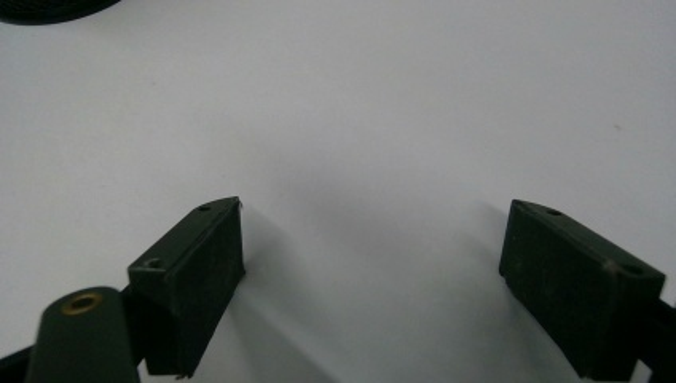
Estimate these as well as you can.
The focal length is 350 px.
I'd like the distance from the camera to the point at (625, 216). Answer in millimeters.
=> 110 millimeters
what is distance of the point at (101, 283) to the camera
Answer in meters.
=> 0.090 meters
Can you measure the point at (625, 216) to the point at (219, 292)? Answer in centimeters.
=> 12.4 centimeters
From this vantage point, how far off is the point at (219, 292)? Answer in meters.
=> 0.077 meters
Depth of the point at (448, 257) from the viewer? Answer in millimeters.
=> 104 millimeters
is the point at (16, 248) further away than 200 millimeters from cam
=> no
